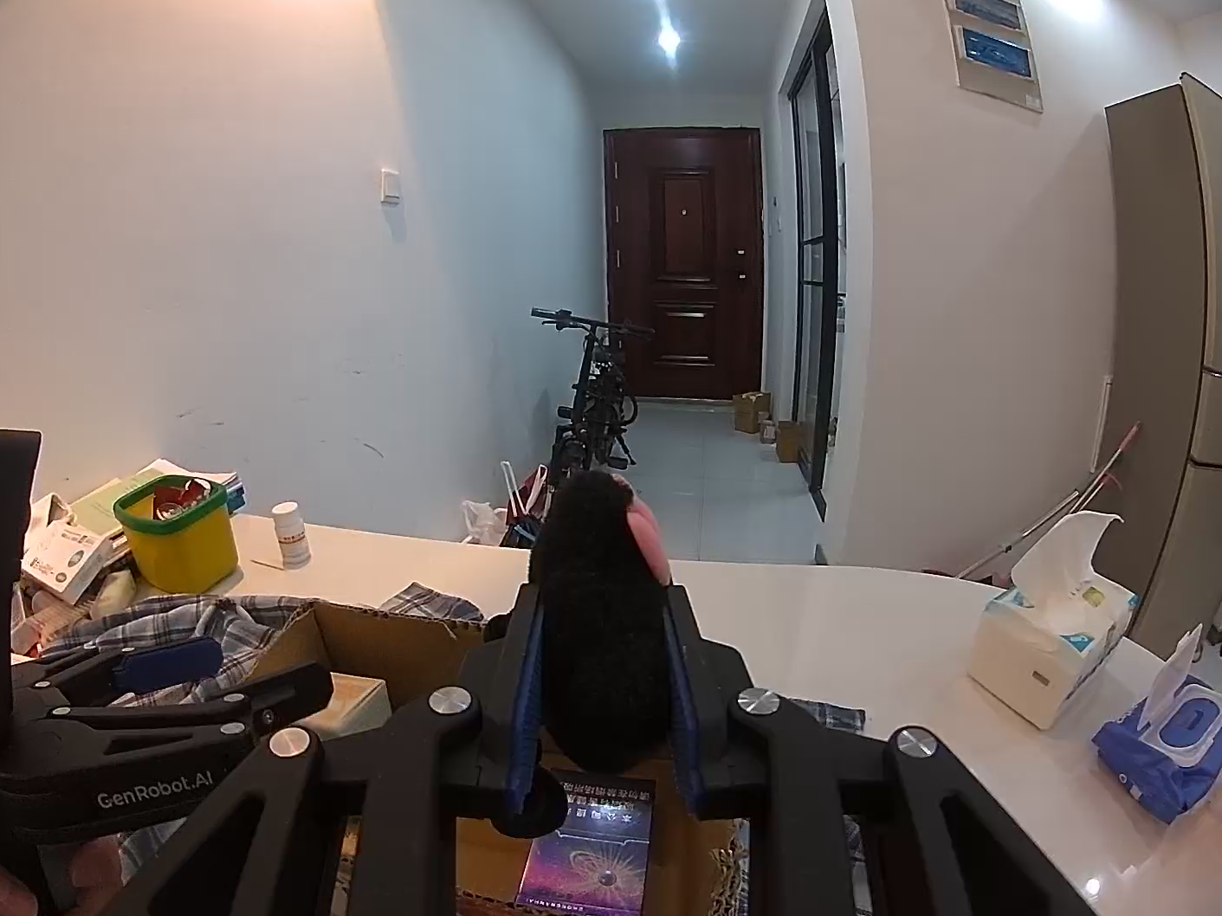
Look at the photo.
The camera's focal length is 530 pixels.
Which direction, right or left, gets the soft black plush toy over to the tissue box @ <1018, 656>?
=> right
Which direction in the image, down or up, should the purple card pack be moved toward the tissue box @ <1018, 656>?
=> up
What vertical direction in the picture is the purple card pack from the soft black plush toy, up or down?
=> down
